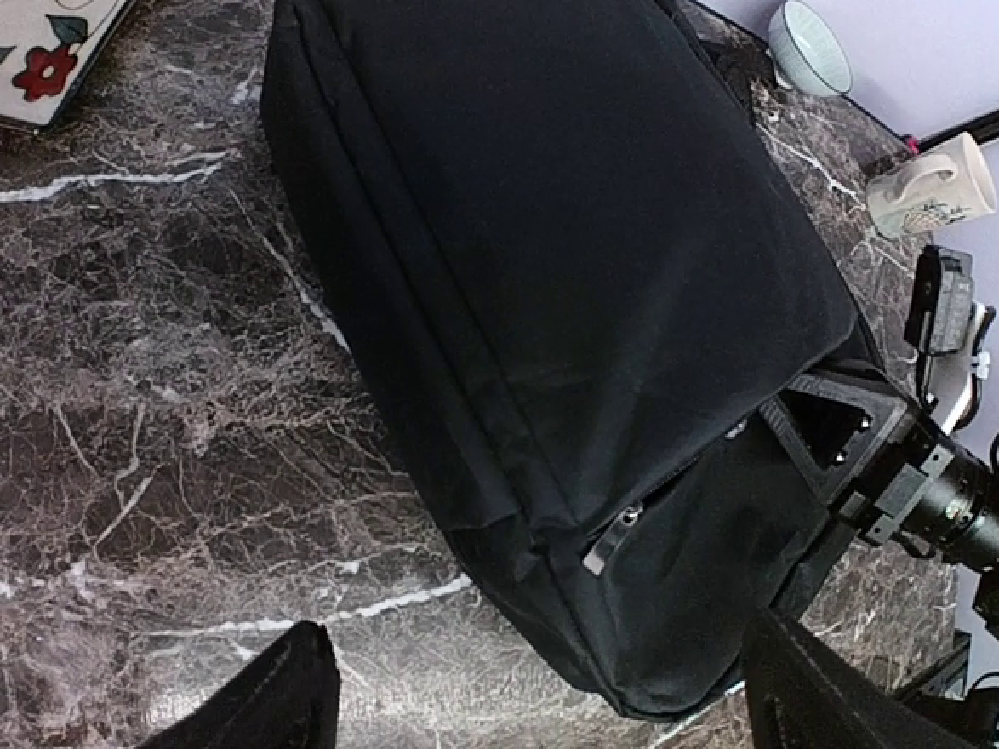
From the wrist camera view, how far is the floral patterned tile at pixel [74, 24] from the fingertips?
approx. 36.7 centimetres
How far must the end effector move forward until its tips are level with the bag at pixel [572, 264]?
approx. 16.1 centimetres
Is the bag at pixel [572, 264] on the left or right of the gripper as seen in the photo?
right
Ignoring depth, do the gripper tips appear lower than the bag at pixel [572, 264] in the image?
yes
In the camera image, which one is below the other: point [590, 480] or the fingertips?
the fingertips
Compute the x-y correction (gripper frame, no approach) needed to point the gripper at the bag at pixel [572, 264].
1.4 centimetres to the right, 2.2 centimetres up
